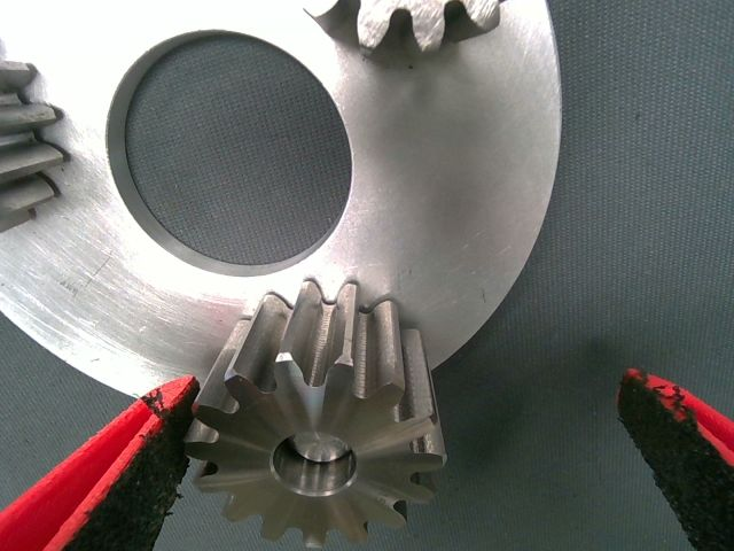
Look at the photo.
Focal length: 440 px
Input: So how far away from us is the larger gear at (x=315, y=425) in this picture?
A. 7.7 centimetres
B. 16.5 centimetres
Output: A.
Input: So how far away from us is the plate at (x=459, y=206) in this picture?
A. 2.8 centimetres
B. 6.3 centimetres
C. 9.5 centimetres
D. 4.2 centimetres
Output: C.
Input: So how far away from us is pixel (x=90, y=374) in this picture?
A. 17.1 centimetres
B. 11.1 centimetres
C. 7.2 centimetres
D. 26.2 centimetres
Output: B.
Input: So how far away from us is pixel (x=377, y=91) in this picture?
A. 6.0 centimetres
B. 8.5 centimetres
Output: B.
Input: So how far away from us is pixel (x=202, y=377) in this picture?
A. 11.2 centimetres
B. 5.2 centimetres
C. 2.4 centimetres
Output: A.
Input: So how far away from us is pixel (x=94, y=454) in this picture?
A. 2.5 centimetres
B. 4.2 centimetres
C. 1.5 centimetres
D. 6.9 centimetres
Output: D.
